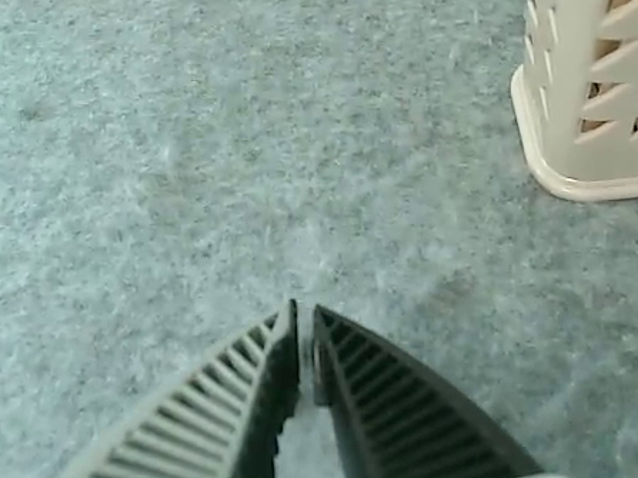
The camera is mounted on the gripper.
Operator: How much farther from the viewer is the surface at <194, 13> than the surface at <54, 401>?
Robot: 0.080 metres
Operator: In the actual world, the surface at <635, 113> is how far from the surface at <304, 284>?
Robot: 0.102 metres
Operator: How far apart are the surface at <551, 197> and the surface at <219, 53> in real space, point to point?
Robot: 0.137 metres
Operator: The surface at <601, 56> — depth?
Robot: 0.155 metres
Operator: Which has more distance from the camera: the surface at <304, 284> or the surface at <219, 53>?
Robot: the surface at <219, 53>
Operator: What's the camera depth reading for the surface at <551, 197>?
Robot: 0.193 metres
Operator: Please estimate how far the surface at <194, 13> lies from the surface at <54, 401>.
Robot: 0.160 metres
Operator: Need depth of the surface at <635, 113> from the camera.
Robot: 0.166 metres
